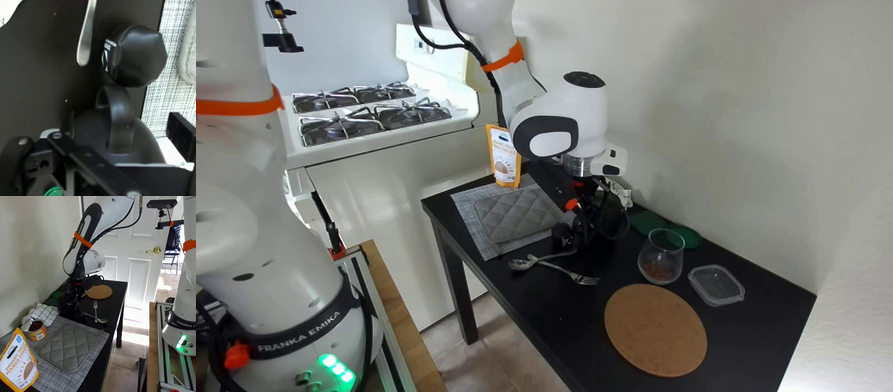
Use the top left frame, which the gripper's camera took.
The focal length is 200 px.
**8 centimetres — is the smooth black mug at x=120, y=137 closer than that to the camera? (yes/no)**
no

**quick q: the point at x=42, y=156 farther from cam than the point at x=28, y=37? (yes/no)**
no

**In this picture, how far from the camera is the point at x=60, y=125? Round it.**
That's 25 centimetres.

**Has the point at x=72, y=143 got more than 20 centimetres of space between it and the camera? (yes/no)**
no

